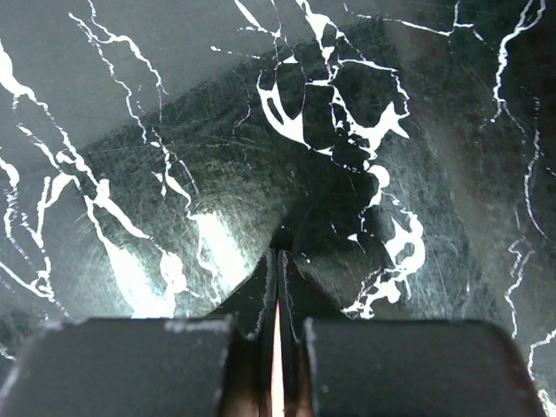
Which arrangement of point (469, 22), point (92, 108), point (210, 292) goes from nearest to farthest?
1. point (469, 22)
2. point (92, 108)
3. point (210, 292)

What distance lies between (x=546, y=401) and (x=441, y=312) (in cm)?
7.1

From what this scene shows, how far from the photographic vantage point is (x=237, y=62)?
132mm

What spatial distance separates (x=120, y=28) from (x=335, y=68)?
0.084 metres

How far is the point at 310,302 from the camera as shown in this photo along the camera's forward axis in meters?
0.090

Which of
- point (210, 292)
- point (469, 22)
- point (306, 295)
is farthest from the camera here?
point (210, 292)

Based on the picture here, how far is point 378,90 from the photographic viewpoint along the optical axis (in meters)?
0.129

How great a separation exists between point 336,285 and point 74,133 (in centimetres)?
13.1

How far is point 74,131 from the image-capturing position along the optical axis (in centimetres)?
14.8

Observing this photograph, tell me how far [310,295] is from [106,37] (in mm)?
124

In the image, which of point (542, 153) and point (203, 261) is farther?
point (203, 261)

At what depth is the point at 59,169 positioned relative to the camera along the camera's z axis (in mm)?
154

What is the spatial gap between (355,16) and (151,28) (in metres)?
0.076

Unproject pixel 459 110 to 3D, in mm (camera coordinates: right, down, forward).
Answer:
(67, -36, 128)

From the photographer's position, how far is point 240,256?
15.7 cm

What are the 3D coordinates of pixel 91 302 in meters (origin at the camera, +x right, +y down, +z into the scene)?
(-0.094, 0.048, 0.175)

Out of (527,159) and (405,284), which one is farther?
(405,284)

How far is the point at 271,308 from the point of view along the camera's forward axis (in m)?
0.087

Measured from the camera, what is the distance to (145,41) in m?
0.134

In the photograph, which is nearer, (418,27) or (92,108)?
(418,27)

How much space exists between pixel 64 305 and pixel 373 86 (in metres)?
0.181

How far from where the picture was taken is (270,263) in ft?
0.412

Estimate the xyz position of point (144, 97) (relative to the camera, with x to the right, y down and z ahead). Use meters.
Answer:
(-0.054, -0.045, 0.140)
